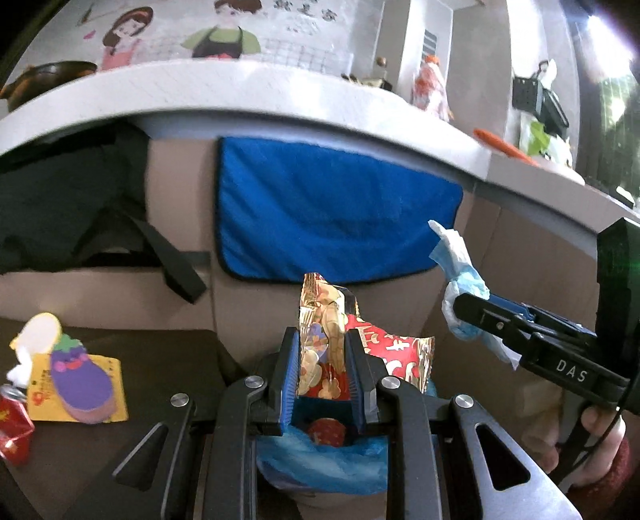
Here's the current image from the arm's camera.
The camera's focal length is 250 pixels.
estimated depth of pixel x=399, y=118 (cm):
23.3
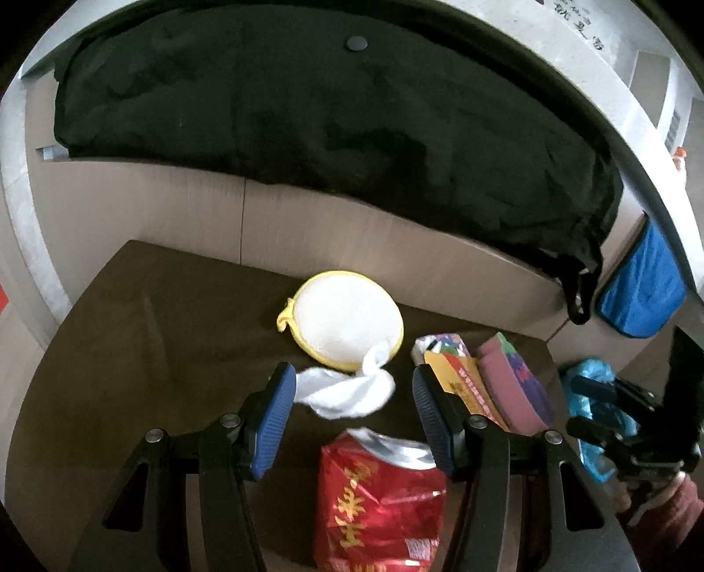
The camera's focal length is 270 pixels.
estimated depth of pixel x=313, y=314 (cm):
22.7
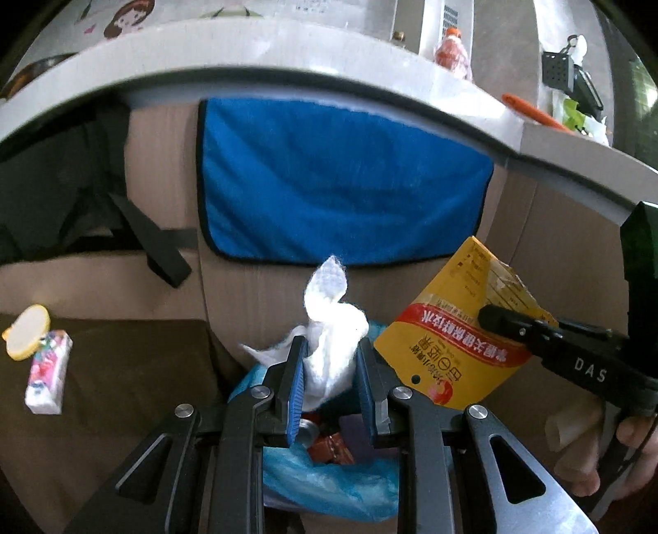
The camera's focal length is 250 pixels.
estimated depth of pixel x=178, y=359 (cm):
22.7
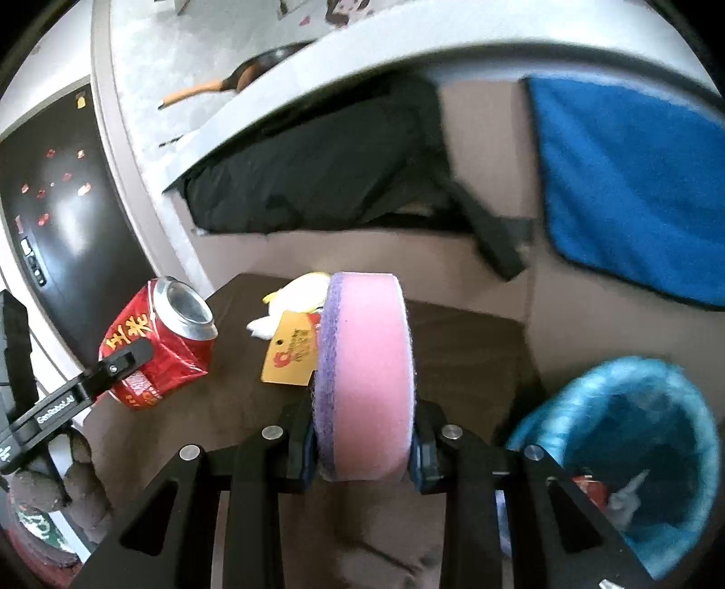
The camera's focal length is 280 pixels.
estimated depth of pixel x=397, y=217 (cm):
31.4
